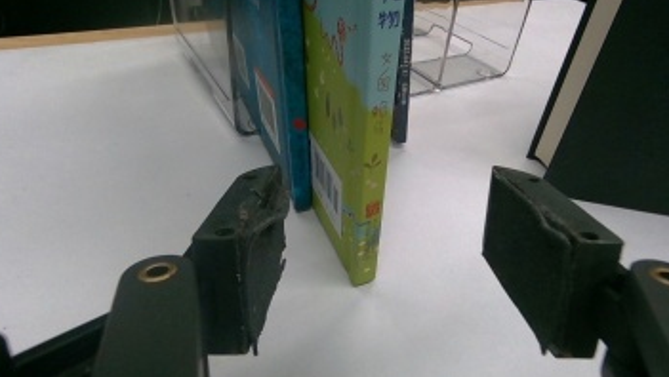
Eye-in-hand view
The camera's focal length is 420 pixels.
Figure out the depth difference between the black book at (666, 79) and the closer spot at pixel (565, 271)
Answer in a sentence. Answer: Depth difference is 4.8 in.
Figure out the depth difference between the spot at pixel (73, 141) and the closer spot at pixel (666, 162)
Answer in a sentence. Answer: Depth difference is 1.7 in.
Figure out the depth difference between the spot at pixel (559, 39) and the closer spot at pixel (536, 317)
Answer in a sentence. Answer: Depth difference is 15.0 in.
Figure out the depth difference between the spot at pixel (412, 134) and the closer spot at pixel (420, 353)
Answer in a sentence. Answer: Depth difference is 5.2 in.
